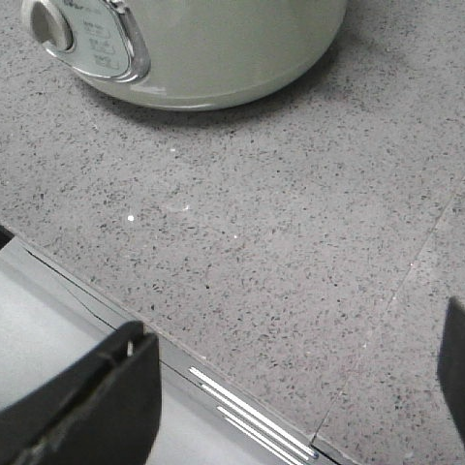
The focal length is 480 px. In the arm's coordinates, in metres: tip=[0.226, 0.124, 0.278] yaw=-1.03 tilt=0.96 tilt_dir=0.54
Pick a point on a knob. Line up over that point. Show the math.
Knob: at (44, 19)
Going straight down, the gripper lands at: (301, 459)
Error right in the picture: about -0.152 m
Error up in the picture: about 0.234 m
Picture right, in the arm's axes = (cos(yaw), sin(yaw)) = (cos(-1.03), sin(-1.03)) = (0.515, -0.857)
Picture up, in the arm's axes = (-sin(yaw), cos(yaw)) = (0.857, 0.515)
Move = error right * picture right + error up * picture up = -0.152 * (0.515, -0.857) + 0.234 * (0.857, 0.515) = (0.122, 0.251) m
Goal = tip + move = (0.226, 0.124) + (0.122, 0.251) = (0.348, 0.375) m
Distance to move = sqrt(0.122^2 + 0.251^2) = 0.279 m
Lined up before moving (within 0.02 m)? 0.279 >= 0.02, so no
